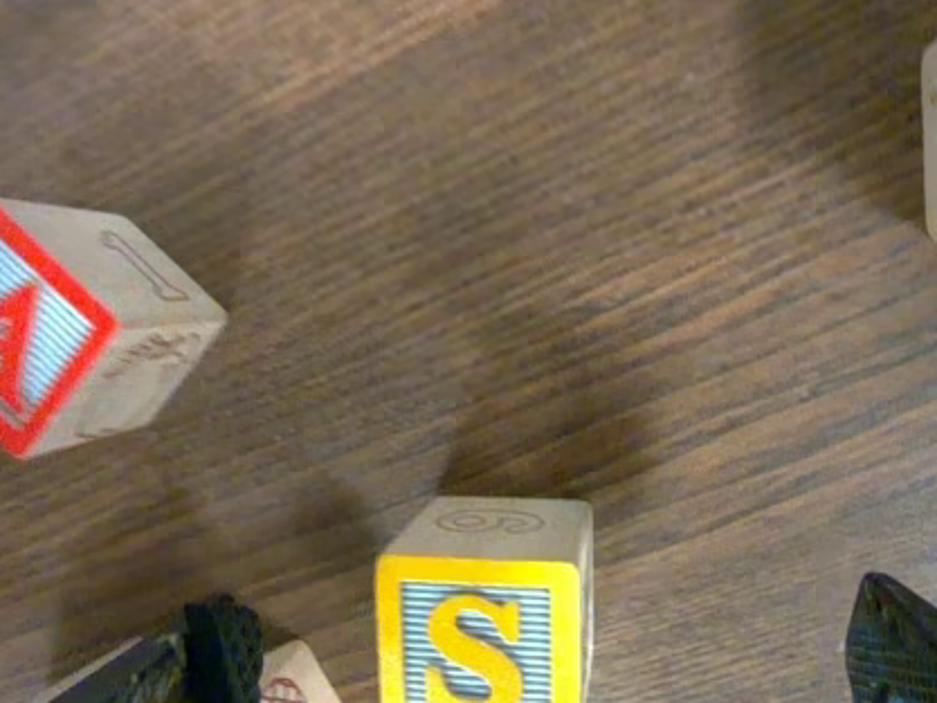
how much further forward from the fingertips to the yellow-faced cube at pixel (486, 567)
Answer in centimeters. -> 1.0cm.
